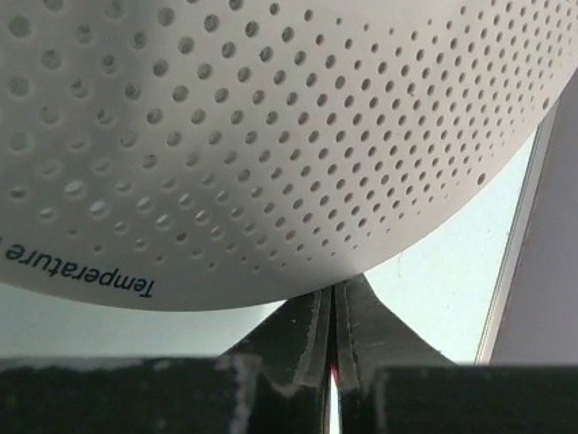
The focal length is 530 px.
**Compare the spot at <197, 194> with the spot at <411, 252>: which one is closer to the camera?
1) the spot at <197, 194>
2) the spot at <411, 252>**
1

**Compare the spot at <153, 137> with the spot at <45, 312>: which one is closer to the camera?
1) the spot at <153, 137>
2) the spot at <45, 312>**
1

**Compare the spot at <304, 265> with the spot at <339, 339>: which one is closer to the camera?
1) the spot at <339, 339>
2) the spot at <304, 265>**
1

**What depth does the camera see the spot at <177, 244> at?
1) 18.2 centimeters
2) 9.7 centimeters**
2

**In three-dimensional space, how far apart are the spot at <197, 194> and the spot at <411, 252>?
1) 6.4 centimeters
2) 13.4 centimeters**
2

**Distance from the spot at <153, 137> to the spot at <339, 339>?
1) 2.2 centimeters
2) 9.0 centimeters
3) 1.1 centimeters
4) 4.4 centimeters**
4

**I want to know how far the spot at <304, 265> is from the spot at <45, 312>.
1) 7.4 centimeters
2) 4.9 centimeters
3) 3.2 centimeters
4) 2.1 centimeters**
1

